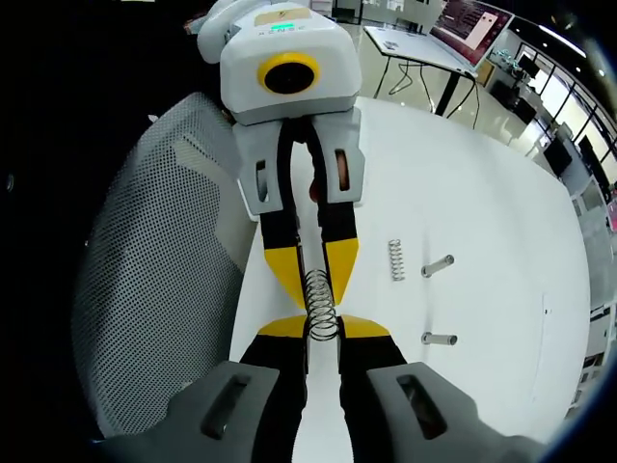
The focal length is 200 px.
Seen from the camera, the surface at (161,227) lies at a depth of 16.5 cm.
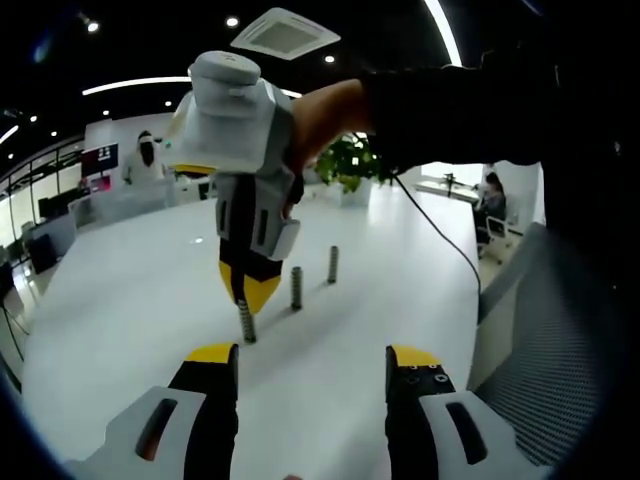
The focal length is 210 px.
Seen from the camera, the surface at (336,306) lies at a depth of 27.5 cm.
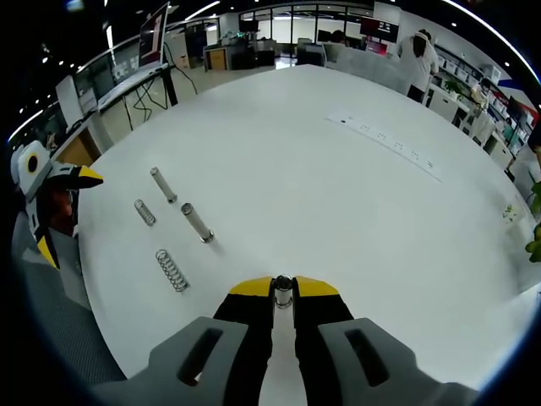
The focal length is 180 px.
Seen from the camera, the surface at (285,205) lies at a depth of 21.7 cm.
